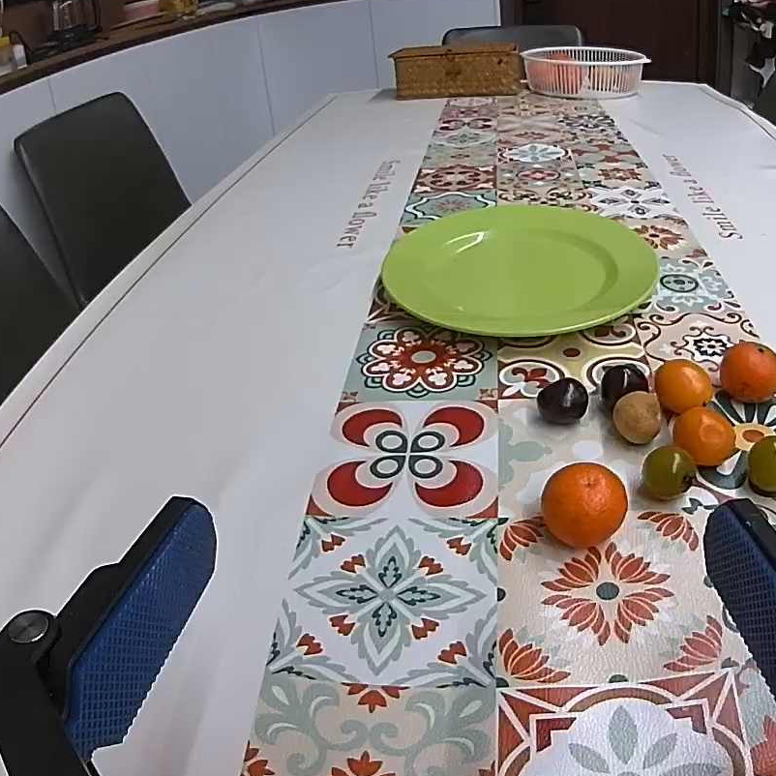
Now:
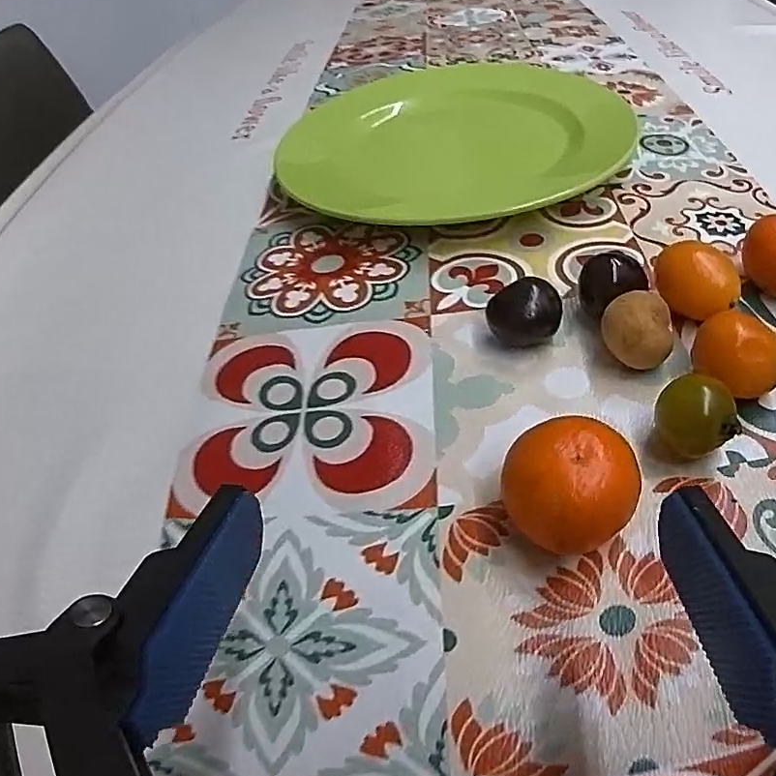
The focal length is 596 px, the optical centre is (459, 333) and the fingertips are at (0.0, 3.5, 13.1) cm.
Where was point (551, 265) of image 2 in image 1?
[583, 371]
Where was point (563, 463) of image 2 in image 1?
[579, 487]
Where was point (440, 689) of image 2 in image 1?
[493, 623]
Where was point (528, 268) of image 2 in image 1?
[567, 372]
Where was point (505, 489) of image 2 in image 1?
[542, 507]
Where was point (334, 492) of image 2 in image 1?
[429, 505]
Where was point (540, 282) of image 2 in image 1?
[575, 382]
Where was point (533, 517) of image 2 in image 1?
[558, 521]
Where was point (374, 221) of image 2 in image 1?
[458, 328]
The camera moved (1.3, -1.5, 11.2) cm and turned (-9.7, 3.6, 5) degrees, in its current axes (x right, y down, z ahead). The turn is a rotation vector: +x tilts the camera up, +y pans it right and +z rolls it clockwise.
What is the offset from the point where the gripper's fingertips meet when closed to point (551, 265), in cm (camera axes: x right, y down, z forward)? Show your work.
Match in image 1: (583, 371)
Lens distortion: small
With the camera's turn undone = (583, 371) rotated by (9.7, -3.6, -5) degrees = (543, 261)
Shift in x = 543 - 551 = -8 px, too small to triangulate
Depth by eye: about 27.0 cm
Right of the camera = (x - centre x) * depth / focal length = (551 - 459) * 27.0 / 596 = 4.2 cm
Down from the camera = (y - centre y) * depth / focal length = (265 - 333) * 27.0 / 596 = -3.1 cm
From the fingertips = (right, down, depth) - fingertips = (4.2, -3.1, 27.0) - (0.0, 3.5, 13.1) = (4.2, -6.6, 13.9) cm
Is that point where the fingertips would close? no
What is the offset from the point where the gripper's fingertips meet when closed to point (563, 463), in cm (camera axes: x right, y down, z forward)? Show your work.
Match in image 1: (579, 487)
Lens distortion: small
With the camera's turn undone = (579, 487) rotated by (9.7, -3.6, -5) degrees = (546, 373)
Shift in y = 373 - 463 = -90 px
Pixels from centre = 373 - 333 = 40 px
Depth = (focal length * move down - pixels from centre * move ahead) / shift = (596 * (-1.5) - 40 * 11.2) / (-90) = (-894 - 448) / (-90) = -1342 / (-90) = 14.9 cm
Right of the camera = (x - centre x) * depth / focal length = (563 - 459) * 14.9 / 596 = 2.6 cm
Down from the camera = (y - centre y) * depth / focal length = (463 - 333) * 14.9 / 596 = 3.2 cm
From the fingertips = (right, down, depth) - fingertips = (2.6, 3.2, 14.9) - (0.0, 3.5, 13.1) = (2.6, -0.3, 1.8) cm
Is that point where the fingertips would close? no
